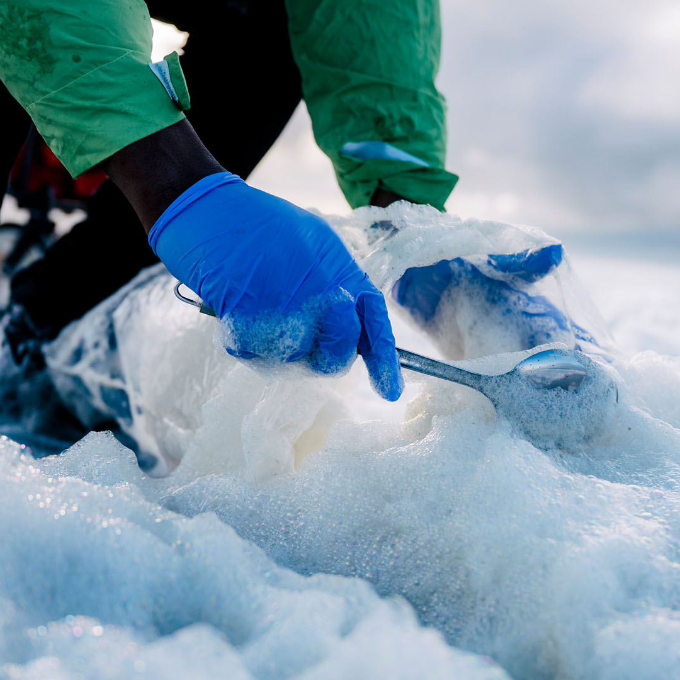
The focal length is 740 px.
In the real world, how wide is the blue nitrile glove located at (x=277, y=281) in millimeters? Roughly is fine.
92 mm
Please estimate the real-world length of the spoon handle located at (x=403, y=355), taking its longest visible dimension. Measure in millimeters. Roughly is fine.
199 mm
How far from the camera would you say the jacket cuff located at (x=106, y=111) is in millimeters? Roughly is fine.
411 mm
